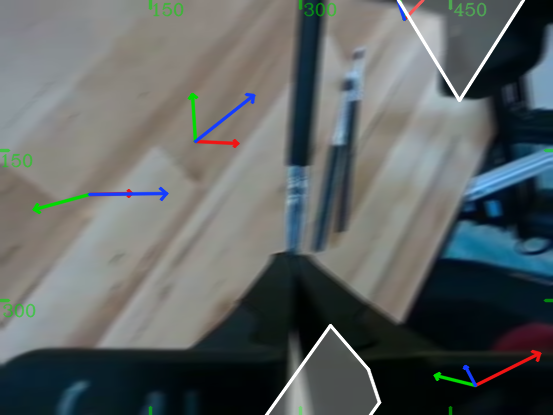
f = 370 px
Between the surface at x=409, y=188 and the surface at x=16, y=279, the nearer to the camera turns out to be the surface at x=16, y=279.
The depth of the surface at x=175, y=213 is 20.5 cm.
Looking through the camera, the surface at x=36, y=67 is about 14.7 cm away.
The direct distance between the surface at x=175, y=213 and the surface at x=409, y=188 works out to 26.4 cm.
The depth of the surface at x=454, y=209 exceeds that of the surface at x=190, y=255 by 26.1 cm.
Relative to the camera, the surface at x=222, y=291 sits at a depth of 24.0 cm.
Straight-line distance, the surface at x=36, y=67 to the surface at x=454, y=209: 46.6 cm.
